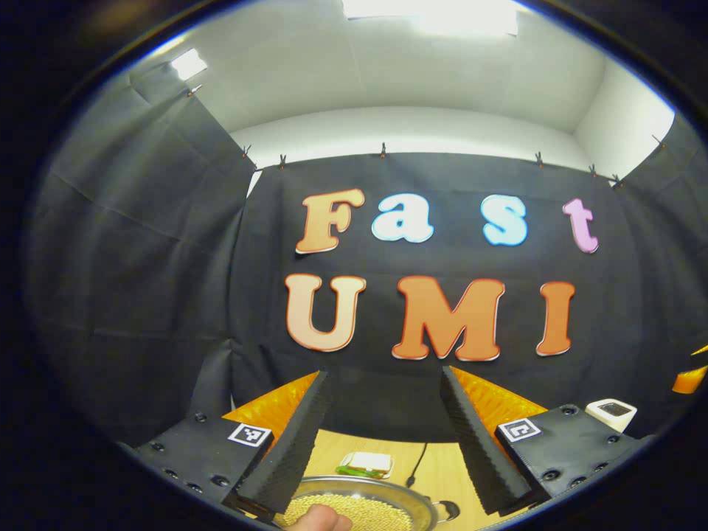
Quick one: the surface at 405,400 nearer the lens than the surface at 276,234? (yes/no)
yes
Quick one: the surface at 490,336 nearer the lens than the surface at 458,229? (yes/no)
yes
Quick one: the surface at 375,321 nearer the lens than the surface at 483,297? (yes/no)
no
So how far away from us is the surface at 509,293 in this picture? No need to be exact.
587mm
